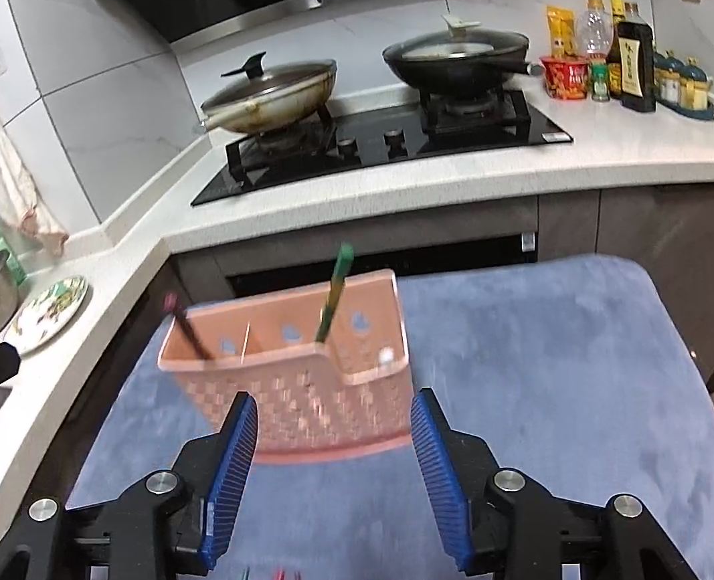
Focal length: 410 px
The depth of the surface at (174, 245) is 72.8 cm.
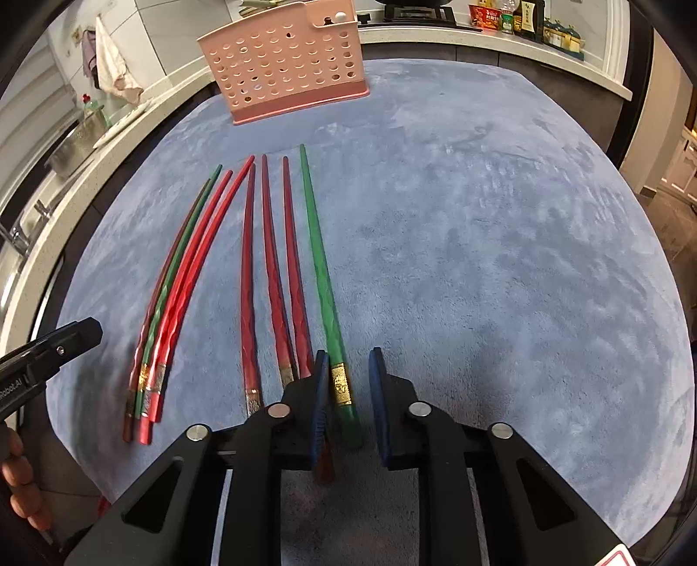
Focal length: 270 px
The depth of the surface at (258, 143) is 24.5 cm.
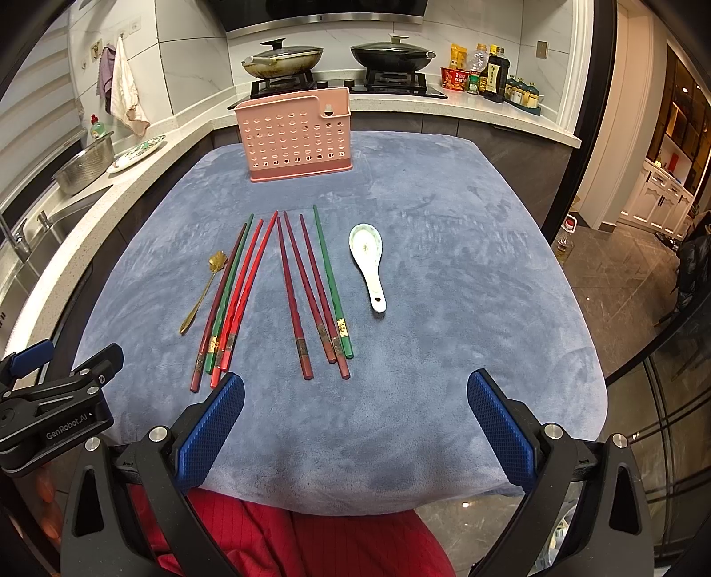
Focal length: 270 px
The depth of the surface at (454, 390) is 21.8 cm.
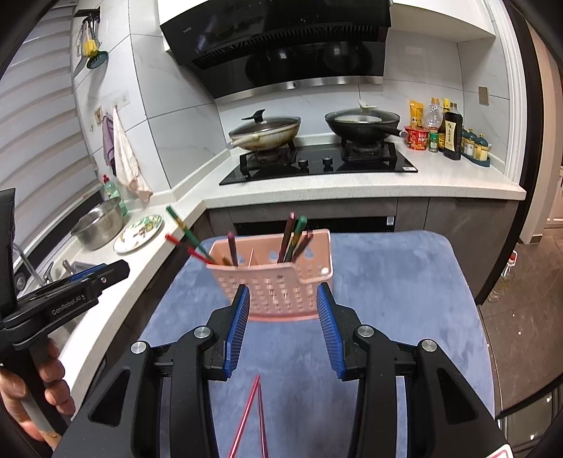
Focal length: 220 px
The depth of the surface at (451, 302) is 31.2 cm.
